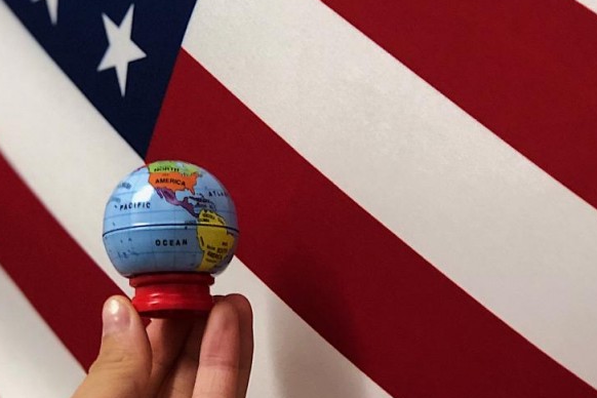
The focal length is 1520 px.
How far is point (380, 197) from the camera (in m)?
0.57
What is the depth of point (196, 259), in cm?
53.5
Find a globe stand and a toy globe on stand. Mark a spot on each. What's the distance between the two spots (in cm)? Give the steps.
Globe stand: at (171, 293), depth ≈ 54.3 cm
Toy globe on stand: at (170, 235), depth ≈ 53.0 cm
Difference across the image ≈ 2.3 cm
Depth difference = 54.3 - 53.0 = 1.3 cm
Distance = √(difference across the image² + depth difference²) = √(2.3² + 1.3²) = 2.6 cm
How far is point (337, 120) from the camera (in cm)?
58.8
